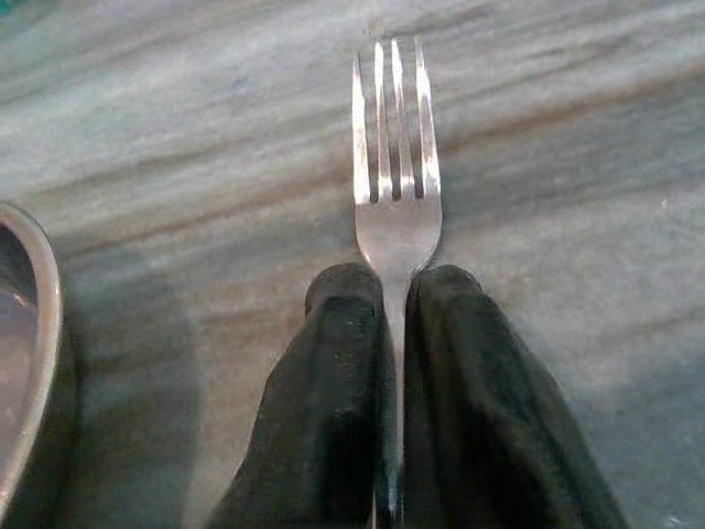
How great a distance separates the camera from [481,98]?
133mm

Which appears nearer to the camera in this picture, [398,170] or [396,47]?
[398,170]

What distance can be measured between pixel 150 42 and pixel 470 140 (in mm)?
169

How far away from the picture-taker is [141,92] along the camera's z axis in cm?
18.1

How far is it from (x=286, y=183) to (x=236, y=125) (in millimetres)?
39

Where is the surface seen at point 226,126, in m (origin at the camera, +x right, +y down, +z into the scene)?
(-0.043, -0.045, 0.152)

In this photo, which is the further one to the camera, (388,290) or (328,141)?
(328,141)

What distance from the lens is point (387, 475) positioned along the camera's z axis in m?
0.08

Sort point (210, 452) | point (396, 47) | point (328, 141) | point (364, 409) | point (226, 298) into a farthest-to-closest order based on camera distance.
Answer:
point (396, 47)
point (328, 141)
point (226, 298)
point (210, 452)
point (364, 409)

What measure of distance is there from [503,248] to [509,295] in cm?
1.3

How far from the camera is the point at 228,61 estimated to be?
0.18 metres

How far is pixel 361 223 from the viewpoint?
11.3 centimetres

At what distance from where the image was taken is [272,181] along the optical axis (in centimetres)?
13.0

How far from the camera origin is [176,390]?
0.10m

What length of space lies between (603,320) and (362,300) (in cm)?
4.7

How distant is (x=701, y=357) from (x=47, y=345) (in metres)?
0.12

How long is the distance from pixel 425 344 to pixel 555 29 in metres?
0.12

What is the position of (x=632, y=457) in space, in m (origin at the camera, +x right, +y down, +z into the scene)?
(0.046, 0.033, 0.072)

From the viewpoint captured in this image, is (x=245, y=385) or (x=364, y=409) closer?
(x=364, y=409)

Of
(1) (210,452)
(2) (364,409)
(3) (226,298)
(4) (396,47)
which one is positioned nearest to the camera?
(2) (364,409)

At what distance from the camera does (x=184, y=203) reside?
0.13 metres

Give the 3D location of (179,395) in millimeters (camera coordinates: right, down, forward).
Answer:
(-37, 30, 95)

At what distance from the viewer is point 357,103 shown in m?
0.14
